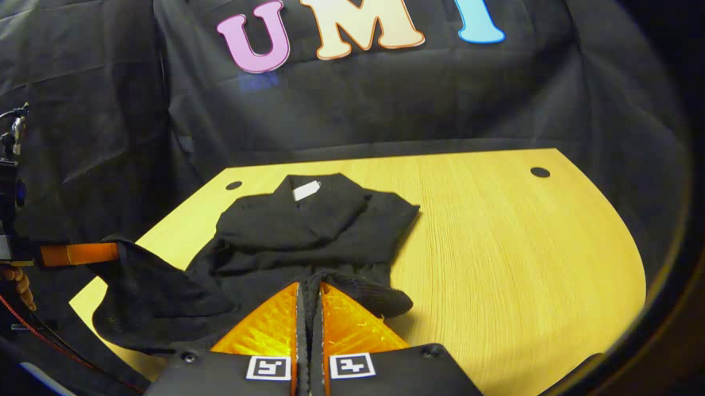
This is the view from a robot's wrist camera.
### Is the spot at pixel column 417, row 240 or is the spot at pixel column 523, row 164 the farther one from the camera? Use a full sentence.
Measured from the camera, the farther of the spot at pixel column 417, row 240 and the spot at pixel column 523, row 164 is the spot at pixel column 523, row 164.

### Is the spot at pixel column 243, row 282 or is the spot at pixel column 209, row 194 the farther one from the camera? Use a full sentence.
Measured from the camera, the farther of the spot at pixel column 243, row 282 and the spot at pixel column 209, row 194 is the spot at pixel column 209, row 194.

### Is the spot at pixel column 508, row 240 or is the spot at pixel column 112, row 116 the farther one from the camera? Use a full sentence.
Measured from the camera, the farther of the spot at pixel column 508, row 240 and the spot at pixel column 112, row 116 is the spot at pixel column 112, row 116.

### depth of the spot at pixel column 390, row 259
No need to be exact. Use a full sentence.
The camera is separated from the spot at pixel column 390, row 259 by 0.35 m.

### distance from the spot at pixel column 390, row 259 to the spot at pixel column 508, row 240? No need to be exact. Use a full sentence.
The distance separating the spot at pixel column 390, row 259 and the spot at pixel column 508, row 240 is roughly 0.20 m.

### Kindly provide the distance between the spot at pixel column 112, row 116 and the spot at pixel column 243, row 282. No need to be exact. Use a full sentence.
In the real scene, the spot at pixel column 112, row 116 and the spot at pixel column 243, row 282 are separated by 0.90 m, point to point.

